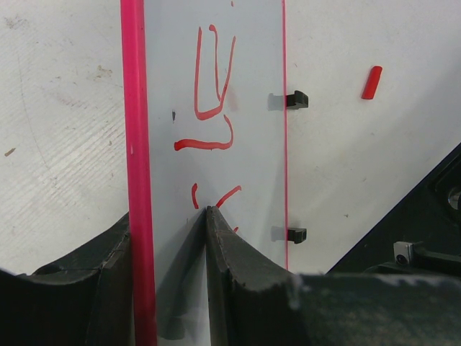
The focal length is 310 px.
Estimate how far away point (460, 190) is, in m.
0.400
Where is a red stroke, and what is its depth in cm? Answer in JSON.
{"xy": [185, 143], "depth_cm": 12.5}
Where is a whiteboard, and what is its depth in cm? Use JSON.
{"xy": [215, 40], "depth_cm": 15.3}
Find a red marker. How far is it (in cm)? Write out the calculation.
Pixel: (376, 70)
Edge pixels: (366, 99), (378, 65)
Size in the image = √((378 - 366)² + (99 - 65)²) = 36 px
Real size ≈ 4.2 cm
Distance from the camera = focal length · real size / size in the image = 310 · 4.2 / 36 = 36.2 cm
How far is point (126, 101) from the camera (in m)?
0.096
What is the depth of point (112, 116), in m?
0.329
